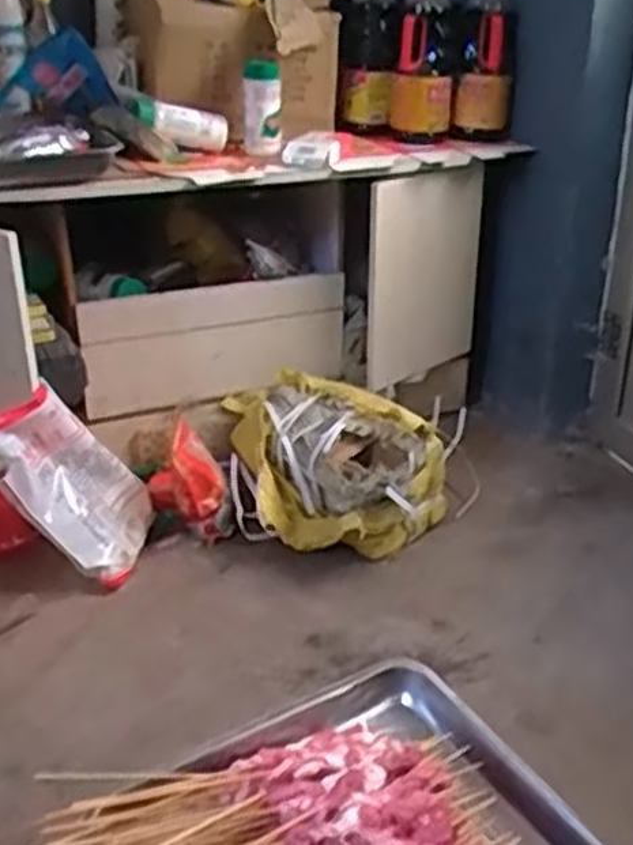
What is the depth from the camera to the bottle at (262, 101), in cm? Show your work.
Opposite edges: (261, 58), (262, 157)
Real size across the line of sight ≈ 15.8 cm
Size in the image = √((262 − 261)² + (157 − 58)²) = 99 px
Focal length ≈ 940 px
Depth = focal length × real size ÷ size in the image = 940 × 15.8 ÷ 99 = 150.0 cm
